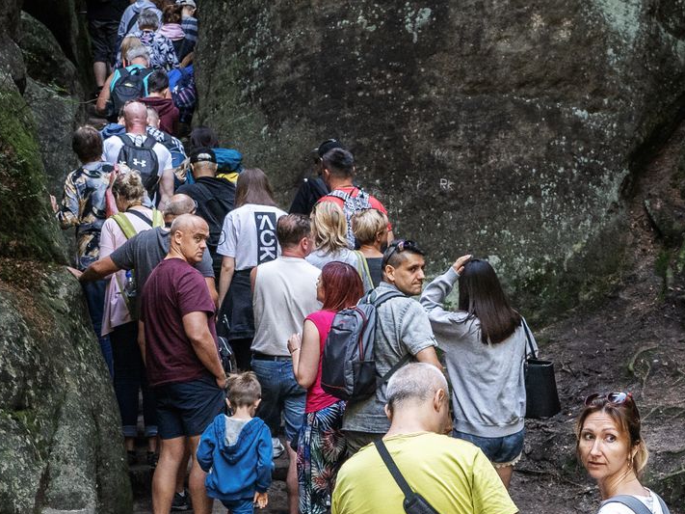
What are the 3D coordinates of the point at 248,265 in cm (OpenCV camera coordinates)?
(-78, 8, 1060)

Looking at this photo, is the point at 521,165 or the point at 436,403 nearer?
the point at 436,403

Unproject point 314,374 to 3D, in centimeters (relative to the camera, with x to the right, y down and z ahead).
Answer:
(-18, 75, 815)

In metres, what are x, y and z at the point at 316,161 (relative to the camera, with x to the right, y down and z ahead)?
(-0.29, -1.03, 14.36)

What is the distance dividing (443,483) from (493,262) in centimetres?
934

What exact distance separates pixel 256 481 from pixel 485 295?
2.35m

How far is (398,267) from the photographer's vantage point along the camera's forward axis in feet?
24.3

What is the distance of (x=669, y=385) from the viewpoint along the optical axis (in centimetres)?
1190

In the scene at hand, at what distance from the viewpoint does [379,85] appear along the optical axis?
14535 millimetres

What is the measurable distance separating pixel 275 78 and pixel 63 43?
6736mm

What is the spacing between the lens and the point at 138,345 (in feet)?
34.1

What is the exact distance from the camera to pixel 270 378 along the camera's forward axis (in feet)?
31.4

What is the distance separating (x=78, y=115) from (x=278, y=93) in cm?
283

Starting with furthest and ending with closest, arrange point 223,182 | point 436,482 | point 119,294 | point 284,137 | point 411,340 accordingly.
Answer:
point 284,137
point 223,182
point 119,294
point 411,340
point 436,482

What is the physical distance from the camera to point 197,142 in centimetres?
1252

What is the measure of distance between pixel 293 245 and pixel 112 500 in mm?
2315

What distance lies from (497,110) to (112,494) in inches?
265

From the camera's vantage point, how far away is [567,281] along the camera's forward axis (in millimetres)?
13881

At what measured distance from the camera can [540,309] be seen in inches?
545

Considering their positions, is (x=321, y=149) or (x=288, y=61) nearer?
(x=321, y=149)

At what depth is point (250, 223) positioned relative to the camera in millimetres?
10639

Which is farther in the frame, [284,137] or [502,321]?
[284,137]

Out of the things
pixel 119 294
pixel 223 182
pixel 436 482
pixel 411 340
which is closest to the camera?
pixel 436 482
